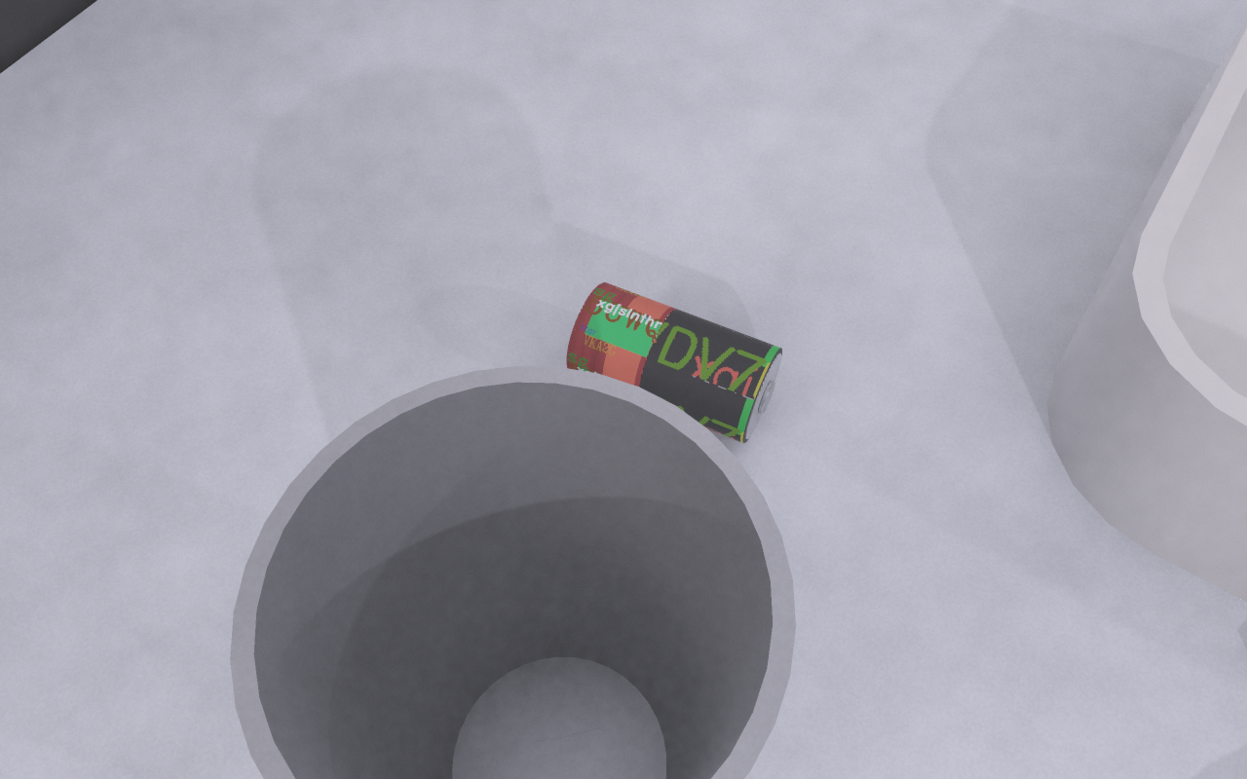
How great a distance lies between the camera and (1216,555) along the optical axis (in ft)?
0.748

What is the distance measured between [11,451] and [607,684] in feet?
0.553

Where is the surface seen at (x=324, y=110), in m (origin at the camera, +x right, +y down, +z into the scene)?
(-0.099, -0.093, 0.329)

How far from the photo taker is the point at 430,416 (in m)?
0.150

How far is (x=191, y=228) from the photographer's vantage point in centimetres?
30.1

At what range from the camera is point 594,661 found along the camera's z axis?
0.731 ft

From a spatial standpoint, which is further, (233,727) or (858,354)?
(858,354)

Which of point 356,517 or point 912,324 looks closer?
point 356,517

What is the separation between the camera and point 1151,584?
0.236 meters

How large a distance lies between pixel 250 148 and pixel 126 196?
4.0 centimetres

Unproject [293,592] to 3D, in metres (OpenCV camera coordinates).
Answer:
(-0.047, 0.029, 0.141)

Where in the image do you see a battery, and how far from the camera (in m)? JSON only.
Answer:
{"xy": [676, 358], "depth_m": 0.243}

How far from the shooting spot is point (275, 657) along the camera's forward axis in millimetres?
133

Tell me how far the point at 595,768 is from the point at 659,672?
2.7cm

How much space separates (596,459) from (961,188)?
0.645 ft

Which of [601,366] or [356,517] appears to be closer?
[356,517]

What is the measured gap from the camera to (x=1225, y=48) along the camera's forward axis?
343 mm

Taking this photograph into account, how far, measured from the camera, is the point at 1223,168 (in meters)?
0.307
